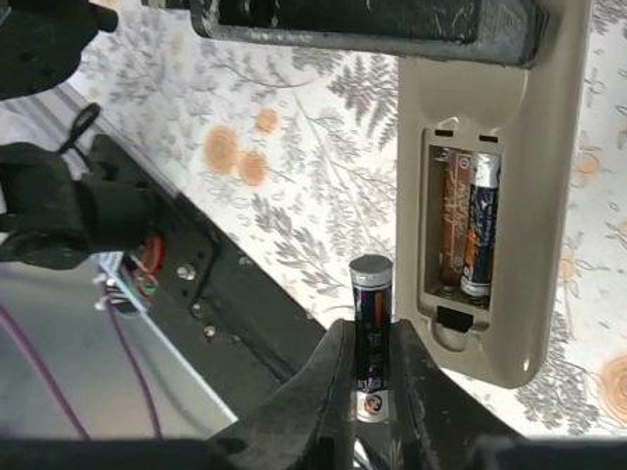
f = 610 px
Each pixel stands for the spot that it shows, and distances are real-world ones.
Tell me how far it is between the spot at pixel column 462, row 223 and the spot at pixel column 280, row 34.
The distance of the spot at pixel column 462, row 223 from the spot at pixel column 280, row 34 is about 7.0 centimeters.
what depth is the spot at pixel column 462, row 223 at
In this image, the depth of the spot at pixel column 462, row 223 is roughly 16.6 centimeters.
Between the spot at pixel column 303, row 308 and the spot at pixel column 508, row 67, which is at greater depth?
Depth comparison of the spot at pixel column 303, row 308 and the spot at pixel column 508, row 67: the farther is the spot at pixel column 303, row 308.
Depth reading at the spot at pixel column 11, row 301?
The camera sees the spot at pixel column 11, row 301 at a depth of 74.7 centimeters.
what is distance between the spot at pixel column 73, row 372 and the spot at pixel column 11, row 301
The segment joining the spot at pixel column 73, row 372 and the spot at pixel column 11, row 301 has a length of 14.4 centimeters.
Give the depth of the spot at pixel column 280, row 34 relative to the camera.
Seen from the camera, the spot at pixel column 280, row 34 lies at a depth of 16.0 centimeters.
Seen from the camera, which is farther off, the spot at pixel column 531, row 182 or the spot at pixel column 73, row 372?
Comparing how far the spot at pixel column 531, row 182 and the spot at pixel column 73, row 372 are from the camera, the farther is the spot at pixel column 73, row 372.
